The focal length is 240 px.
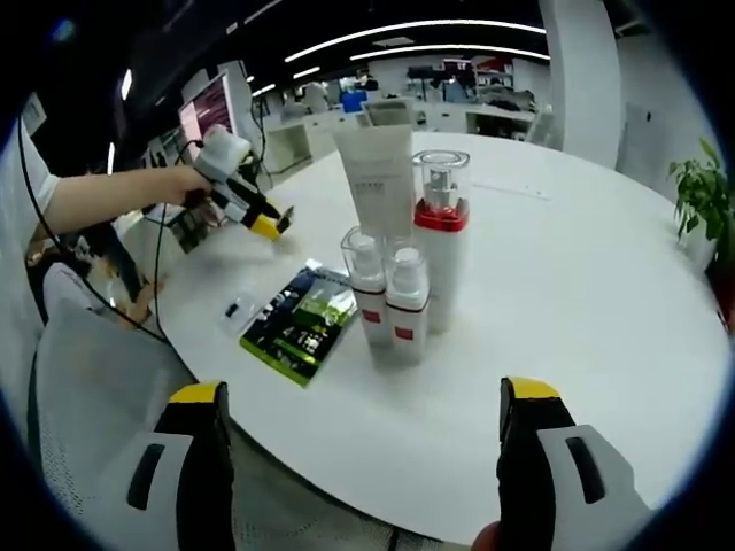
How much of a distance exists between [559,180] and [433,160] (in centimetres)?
61.0

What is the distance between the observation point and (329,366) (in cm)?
23.2

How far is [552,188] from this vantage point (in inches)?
16.98

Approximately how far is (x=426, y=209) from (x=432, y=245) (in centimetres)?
2.7

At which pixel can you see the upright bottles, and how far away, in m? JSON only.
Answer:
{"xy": [404, 270], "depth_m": 0.152}

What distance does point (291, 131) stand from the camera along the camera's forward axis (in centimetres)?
311.7

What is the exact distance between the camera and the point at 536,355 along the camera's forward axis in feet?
0.62

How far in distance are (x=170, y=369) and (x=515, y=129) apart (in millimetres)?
3375

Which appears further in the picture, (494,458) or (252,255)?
(252,255)

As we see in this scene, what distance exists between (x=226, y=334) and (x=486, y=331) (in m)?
0.32

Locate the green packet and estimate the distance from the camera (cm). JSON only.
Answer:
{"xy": [299, 321], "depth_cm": 27.8}

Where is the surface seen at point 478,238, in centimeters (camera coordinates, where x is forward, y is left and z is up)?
(33.9, -17.5, 5.9)

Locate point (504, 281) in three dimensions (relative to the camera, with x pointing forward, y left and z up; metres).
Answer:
(0.268, -0.177, -0.006)

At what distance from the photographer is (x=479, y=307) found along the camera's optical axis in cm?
25.1

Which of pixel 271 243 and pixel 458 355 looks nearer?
pixel 458 355

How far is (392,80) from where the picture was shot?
4.00 m

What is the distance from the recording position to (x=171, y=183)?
0.26m

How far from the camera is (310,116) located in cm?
271.3

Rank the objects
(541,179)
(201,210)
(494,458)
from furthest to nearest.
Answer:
(541,179)
(201,210)
(494,458)
